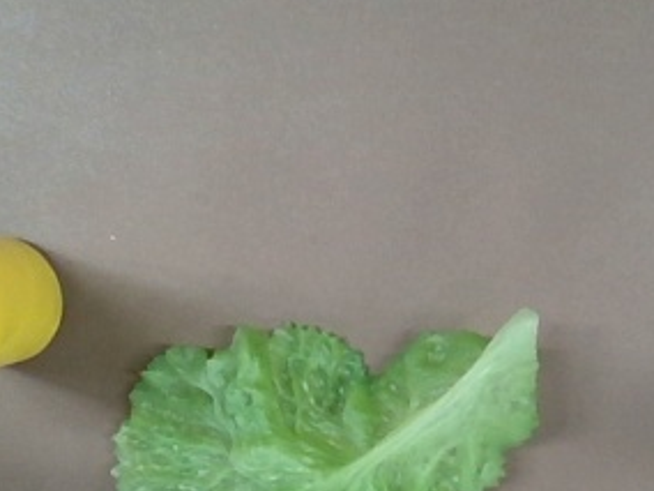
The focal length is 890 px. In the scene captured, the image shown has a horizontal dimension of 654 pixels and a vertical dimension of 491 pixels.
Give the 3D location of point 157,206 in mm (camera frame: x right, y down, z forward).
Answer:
(-61, -13, 336)

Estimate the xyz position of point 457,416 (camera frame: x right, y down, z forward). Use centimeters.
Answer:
(4.2, 5.6, 28.5)

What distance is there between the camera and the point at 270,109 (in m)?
0.329

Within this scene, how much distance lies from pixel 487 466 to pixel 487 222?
8.6cm

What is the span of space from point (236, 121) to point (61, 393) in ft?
0.401

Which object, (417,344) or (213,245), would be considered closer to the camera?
(417,344)

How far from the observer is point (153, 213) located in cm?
33.6

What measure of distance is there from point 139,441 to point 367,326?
95 mm

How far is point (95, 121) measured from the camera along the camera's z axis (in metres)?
0.338

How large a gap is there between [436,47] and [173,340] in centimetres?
14.2

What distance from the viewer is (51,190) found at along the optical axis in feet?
1.120

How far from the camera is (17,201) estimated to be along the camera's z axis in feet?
1.126

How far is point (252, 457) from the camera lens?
1.014 ft

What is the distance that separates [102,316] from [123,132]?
2.69 inches

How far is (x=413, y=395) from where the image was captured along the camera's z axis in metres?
0.303

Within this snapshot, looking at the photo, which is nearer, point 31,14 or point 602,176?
point 602,176

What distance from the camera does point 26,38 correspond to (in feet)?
1.120

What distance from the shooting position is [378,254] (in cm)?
32.4

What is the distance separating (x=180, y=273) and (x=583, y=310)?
0.148 metres

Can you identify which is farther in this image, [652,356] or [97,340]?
[97,340]

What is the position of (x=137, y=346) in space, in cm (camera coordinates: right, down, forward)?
(-7.1, 3.9, 33.8)
